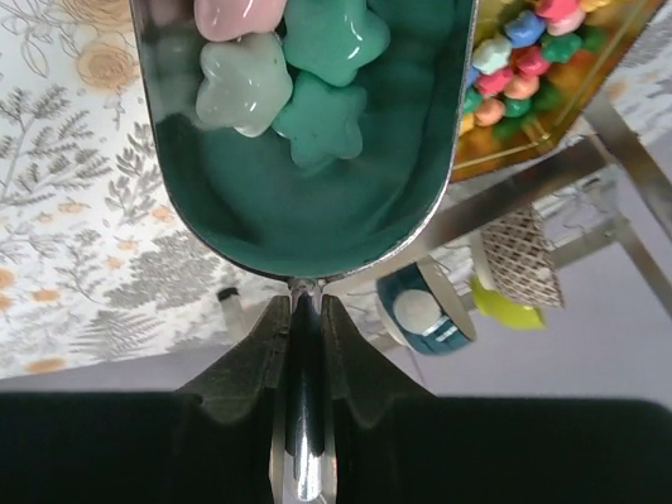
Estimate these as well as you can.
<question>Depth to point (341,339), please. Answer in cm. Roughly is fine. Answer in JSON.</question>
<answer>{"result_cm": 10}</answer>
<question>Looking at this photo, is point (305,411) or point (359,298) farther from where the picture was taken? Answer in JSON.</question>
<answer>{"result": "point (359,298)"}</answer>
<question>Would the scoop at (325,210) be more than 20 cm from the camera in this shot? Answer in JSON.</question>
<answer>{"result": false}</answer>
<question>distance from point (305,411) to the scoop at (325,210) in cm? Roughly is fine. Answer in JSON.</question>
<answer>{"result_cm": 4}</answer>
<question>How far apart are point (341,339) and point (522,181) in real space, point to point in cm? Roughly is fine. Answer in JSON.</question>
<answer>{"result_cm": 34}</answer>
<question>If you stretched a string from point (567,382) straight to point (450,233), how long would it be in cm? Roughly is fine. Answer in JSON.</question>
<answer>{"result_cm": 41}</answer>
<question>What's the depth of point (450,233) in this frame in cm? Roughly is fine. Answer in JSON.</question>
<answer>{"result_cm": 42}</answer>
